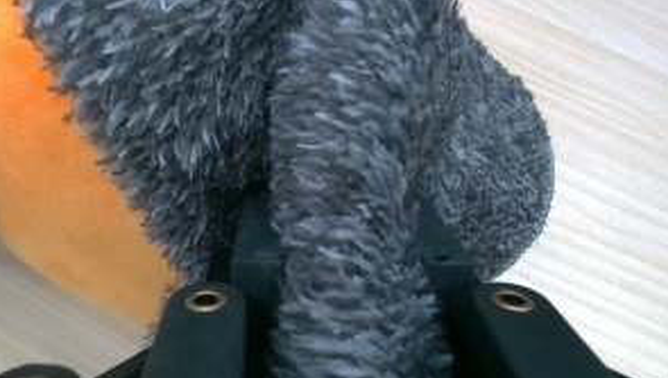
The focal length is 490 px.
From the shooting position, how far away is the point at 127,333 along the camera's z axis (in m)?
0.173

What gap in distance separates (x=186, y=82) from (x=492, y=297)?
56mm

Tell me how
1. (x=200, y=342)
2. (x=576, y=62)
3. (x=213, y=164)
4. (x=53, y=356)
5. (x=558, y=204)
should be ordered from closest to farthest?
(x=200, y=342) → (x=213, y=164) → (x=53, y=356) → (x=558, y=204) → (x=576, y=62)

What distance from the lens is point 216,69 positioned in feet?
0.255

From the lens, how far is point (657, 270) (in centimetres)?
23.6

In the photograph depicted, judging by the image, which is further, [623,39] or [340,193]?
[623,39]

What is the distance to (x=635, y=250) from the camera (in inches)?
9.41

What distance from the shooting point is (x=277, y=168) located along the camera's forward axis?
0.077 metres

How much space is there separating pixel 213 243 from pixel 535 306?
0.172ft

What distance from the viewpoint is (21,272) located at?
17.3cm

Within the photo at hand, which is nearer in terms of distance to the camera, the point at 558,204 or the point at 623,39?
the point at 558,204

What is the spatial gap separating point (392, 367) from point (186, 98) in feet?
0.166

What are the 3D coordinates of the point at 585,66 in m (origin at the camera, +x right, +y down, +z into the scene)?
(0.143, -0.070, 0.295)

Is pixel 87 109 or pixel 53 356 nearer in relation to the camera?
pixel 87 109

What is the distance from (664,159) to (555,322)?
25.0 cm

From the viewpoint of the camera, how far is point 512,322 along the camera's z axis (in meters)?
0.067

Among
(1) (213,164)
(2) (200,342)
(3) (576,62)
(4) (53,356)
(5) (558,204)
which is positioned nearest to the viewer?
(2) (200,342)

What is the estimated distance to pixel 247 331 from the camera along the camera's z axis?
67mm

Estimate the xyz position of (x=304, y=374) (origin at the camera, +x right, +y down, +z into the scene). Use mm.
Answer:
(-4, 25, 66)

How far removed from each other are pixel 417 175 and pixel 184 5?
0.047 meters

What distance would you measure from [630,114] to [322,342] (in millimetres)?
278

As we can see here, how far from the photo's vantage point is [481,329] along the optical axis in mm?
68

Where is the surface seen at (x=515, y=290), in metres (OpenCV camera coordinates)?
(0.027, 0.015, 0.075)
